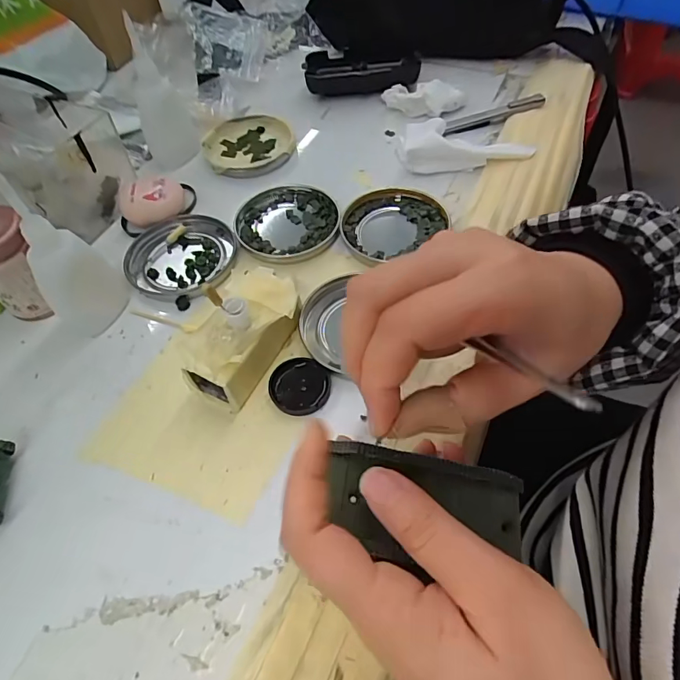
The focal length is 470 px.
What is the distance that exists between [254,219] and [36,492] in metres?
0.234

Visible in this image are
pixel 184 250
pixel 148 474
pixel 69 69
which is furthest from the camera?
pixel 69 69

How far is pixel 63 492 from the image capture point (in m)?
0.250

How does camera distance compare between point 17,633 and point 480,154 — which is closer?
point 17,633

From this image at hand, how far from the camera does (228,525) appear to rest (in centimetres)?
23.9

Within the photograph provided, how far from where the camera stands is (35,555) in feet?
0.766

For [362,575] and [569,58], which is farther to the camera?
[569,58]

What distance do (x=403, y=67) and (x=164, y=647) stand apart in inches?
20.14

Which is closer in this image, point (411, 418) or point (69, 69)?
point (411, 418)

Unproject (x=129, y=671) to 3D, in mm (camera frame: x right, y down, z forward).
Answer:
(-93, 146, 206)

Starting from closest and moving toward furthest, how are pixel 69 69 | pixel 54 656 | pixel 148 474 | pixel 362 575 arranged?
pixel 362 575 < pixel 54 656 < pixel 148 474 < pixel 69 69

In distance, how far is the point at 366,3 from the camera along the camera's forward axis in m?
0.471

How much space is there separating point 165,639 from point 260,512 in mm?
67

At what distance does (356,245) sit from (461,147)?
0.417 ft

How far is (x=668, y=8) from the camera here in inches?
19.78

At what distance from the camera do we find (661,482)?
19.8 cm

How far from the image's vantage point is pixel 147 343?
0.307 metres

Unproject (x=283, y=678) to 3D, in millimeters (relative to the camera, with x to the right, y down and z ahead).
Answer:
(-24, 143, 197)

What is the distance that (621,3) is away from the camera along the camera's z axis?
501mm

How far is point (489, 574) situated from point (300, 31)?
22.16 inches

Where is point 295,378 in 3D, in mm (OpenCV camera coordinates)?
(-27, 23, 284)

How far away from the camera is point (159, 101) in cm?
38.9

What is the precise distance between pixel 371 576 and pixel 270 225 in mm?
273
